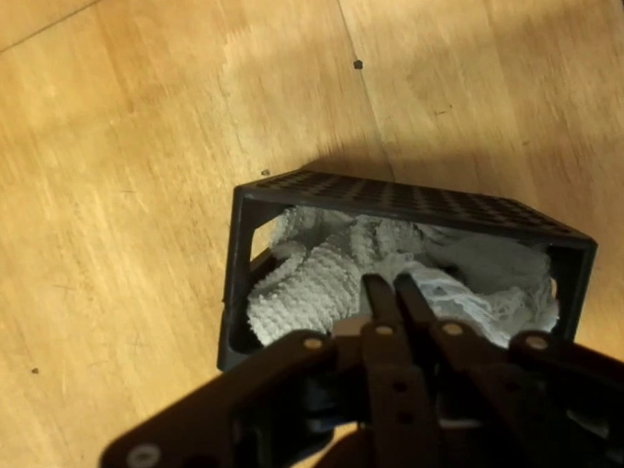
How much farther pixel (493, 109) is than pixel (416, 448) from the camera: 22 centimetres.
The distance from pixel (583, 204) to pixel (457, 17) is 13 centimetres.
Seen from the camera, pixel (142, 103) lies at a depth of 34 centimetres.
The depth of pixel (163, 426) is 9 centimetres.
Looking through the camera, pixel (583, 204) is about 30 centimetres away.
The photo places pixel (457, 17) at a depth of 30 centimetres.
